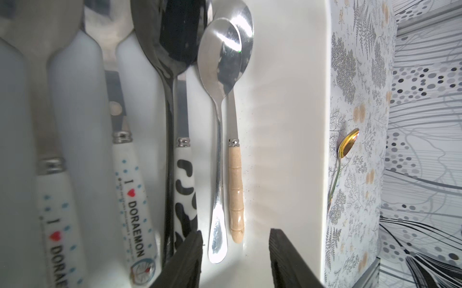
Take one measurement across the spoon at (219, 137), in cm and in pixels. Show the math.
Actual size ≈ 16.5 cm
Endpoints: (219, 18), (219, 261)
Size in pixels = 261 - 18 = 243 px
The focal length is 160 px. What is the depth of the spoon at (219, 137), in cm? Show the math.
Depth = focal length * actual size / size in pixels = 160 * 16.5 / 243 = 10.9 cm
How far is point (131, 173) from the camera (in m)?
0.09
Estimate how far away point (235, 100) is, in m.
0.13
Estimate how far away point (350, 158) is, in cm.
31.6
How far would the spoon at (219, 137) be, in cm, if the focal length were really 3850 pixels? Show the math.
Depth = focal length * actual size / size in pixels = 3850 * 16.5 / 243 = 261.4 cm
